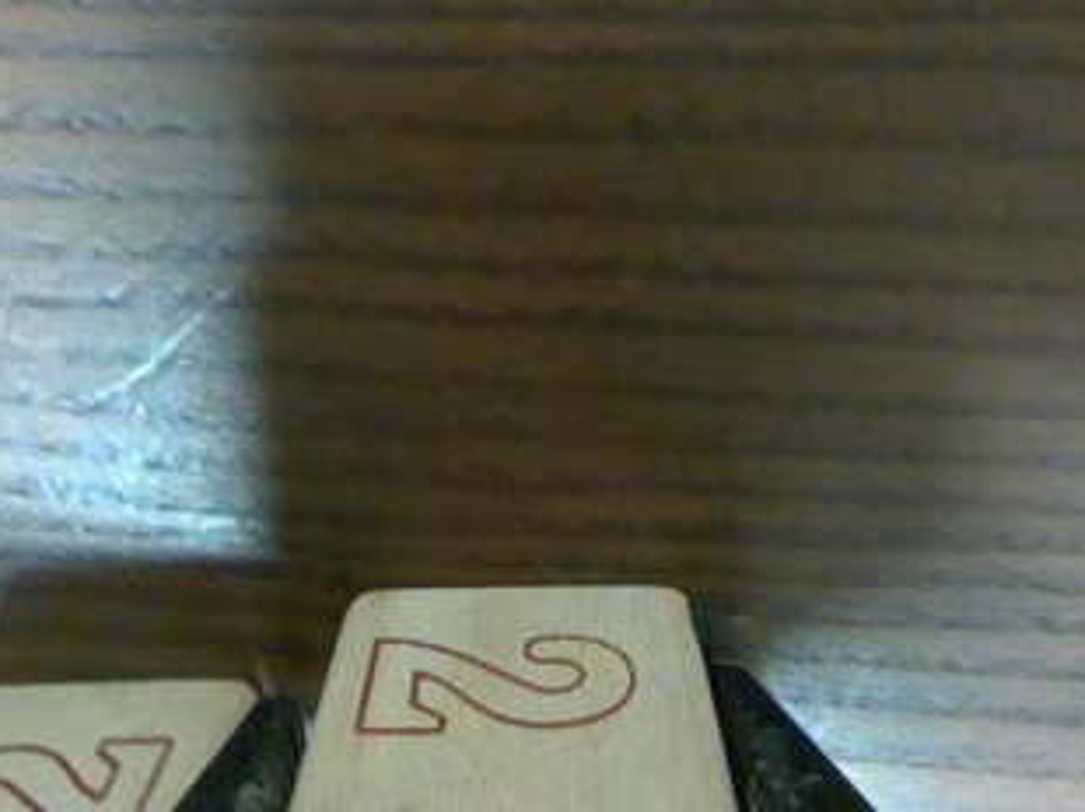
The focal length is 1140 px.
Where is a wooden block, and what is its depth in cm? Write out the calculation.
Pixel: (512, 803)
Edge pixels: (295, 798), (733, 798)
Apparent span = 733 - 295 = 438 px
Real span ≈ 3.0 cm
Distance = focal length · real span / apparent span = 1140 · 3.0 / 438 = 7.8 cm
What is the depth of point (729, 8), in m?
0.082
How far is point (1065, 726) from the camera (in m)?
0.100
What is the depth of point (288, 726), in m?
0.086
